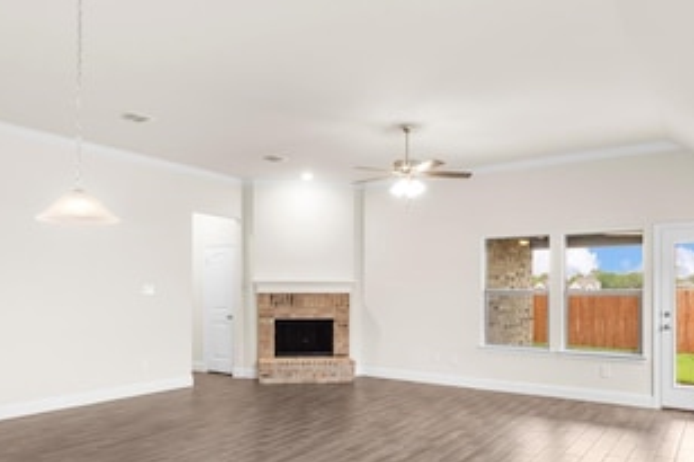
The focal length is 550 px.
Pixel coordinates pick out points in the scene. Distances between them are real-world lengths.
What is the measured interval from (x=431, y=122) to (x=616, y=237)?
118 inches

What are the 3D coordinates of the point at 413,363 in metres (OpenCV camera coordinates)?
(0.96, 2.01, 8.11)

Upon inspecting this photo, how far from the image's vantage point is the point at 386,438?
16.1 ft

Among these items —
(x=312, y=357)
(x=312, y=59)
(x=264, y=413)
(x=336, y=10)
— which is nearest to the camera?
(x=336, y=10)

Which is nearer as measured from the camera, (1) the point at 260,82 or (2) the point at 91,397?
(1) the point at 260,82

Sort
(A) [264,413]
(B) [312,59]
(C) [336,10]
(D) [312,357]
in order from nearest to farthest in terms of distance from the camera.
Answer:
(C) [336,10] < (B) [312,59] < (A) [264,413] < (D) [312,357]

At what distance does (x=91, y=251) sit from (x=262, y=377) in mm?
3028

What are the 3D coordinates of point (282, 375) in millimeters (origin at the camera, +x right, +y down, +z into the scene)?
(-970, 2157, 7928)

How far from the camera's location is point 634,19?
3344 millimetres

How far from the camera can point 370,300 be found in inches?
337

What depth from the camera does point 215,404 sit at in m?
6.31

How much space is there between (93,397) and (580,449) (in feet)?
17.2

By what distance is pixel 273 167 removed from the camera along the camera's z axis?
25.4 ft

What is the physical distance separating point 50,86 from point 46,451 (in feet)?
10.00

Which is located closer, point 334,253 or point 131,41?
point 131,41

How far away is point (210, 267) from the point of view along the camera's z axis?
9162 millimetres

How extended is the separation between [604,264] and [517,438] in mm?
2949

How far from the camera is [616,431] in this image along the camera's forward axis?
530 cm

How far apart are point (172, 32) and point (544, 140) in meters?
4.31

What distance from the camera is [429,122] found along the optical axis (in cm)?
563

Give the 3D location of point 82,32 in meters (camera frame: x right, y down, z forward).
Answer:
(-1.72, -1.26, 3.60)

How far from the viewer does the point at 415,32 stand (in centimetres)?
366

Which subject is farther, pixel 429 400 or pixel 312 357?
pixel 312 357
